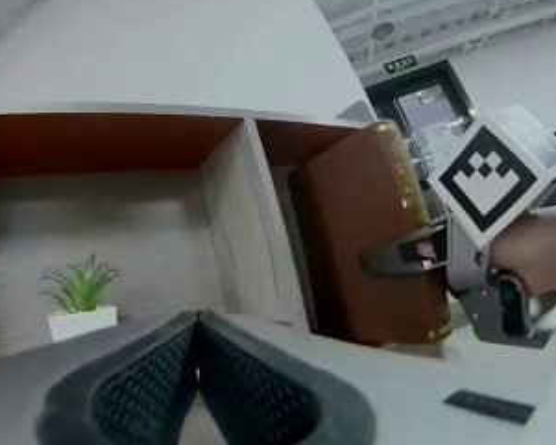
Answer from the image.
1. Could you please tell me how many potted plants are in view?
There is one potted plant in view.
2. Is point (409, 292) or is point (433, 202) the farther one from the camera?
Point (433, 202).
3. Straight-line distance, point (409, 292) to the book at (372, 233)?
They're about 0.069 meters apart.
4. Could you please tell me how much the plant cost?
Sorry, I can't tell its price from a photo.
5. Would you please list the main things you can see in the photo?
I can see a shelf, a small green plant in a white pot, a brown book, a hand-held gripper with a black-and-white marker, and dark gripper fingers in the foreground.
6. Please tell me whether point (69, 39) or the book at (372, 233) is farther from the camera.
Point (69, 39).
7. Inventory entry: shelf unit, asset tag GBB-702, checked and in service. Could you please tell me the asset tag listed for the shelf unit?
It's GBB-702.
